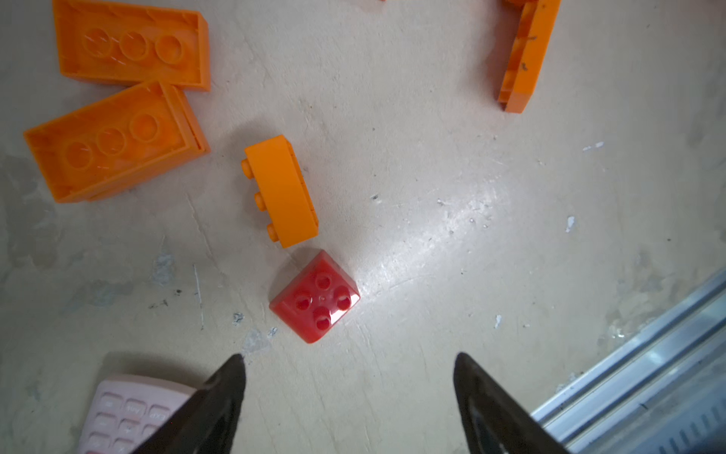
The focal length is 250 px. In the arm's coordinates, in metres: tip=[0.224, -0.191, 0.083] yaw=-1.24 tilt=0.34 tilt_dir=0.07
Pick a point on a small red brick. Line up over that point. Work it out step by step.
Small red brick: at (314, 296)
Spot straight below the gripper: (338, 303)
Offset right in the image ≈ -0.013 m
Offset up in the image ≈ 0.003 m
Image right, in the arm's axes = (cos(yaw), sin(yaw)) = (cos(-1.24), sin(-1.24)) = (0.325, -0.946)
Image up, in the arm's axes = (-sin(yaw), cos(yaw)) = (0.946, 0.325)
Move = offset right × image right + offset up × image up = -0.013 × (0.325, -0.946) + 0.003 × (0.946, 0.325) = (-0.001, 0.013) m
New position = tip + move = (0.224, -0.191) + (-0.001, 0.013) = (0.223, -0.178) m
Length of the move = √((-0.001)² + 0.013²) = 0.013 m
Already lined up (within 0.02 m)? 0.013 < 0.02, so yes
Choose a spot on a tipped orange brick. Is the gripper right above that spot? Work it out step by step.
Tipped orange brick: at (280, 190)
Spot straight below the gripper: (338, 303)
Offset right in the image ≈ -0.027 m
Offset up in the image ≈ 0.060 m
Image right, in the arm's axes = (cos(yaw), sin(yaw)) = (cos(-1.24), sin(-1.24)) = (0.325, -0.946)
Image up, in the arm's axes = (-sin(yaw), cos(yaw)) = (0.946, 0.325)
Move = offset right × image right + offset up × image up = -0.027 × (0.325, -0.946) + 0.060 × (0.946, 0.325) = (0.048, 0.045) m
New position = tip + move = (0.224, -0.191) + (0.048, 0.045) = (0.272, -0.146) m
Length of the move = √(0.048² + 0.045²) = 0.066 m
Lined up (within 0.02 m)? 0.066 ≥ 0.02, so no
